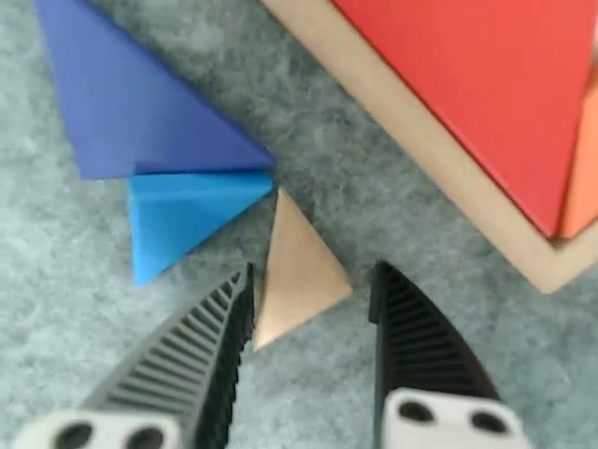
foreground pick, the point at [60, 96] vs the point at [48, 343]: The point at [60, 96]
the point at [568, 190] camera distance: 10.4cm
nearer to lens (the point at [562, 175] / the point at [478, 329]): The point at [562, 175]
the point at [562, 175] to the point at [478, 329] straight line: 5.3cm
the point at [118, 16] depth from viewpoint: 10.5cm
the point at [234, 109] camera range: 11.0cm
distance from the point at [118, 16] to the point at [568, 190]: 11.9cm
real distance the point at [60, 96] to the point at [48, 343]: 7.8cm
